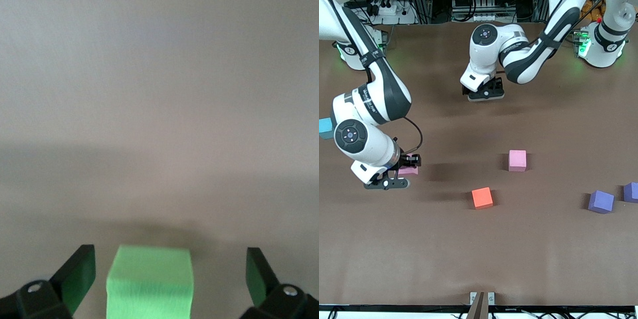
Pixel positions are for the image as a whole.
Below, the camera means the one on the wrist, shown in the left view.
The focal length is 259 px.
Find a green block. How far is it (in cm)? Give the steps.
Position in the image: (150, 280)
Endpoints: (106, 282), (193, 282)
Apparent size = 193 - 106 = 87 px
Actual size ~ 5.2 cm
Depth = focal length * actual size / apparent size = 259 * 5.2 / 87 = 15.5 cm
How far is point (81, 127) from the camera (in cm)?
20.5
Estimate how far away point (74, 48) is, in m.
0.193
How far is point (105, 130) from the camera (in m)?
0.206
